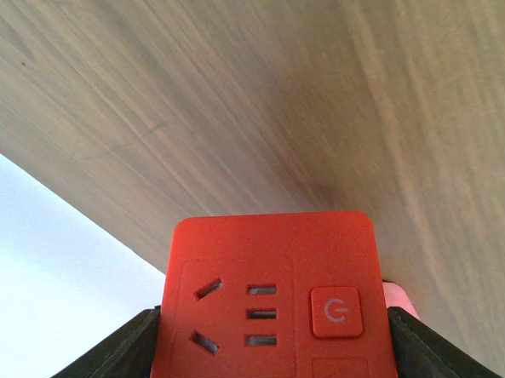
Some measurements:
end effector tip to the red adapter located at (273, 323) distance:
14mm
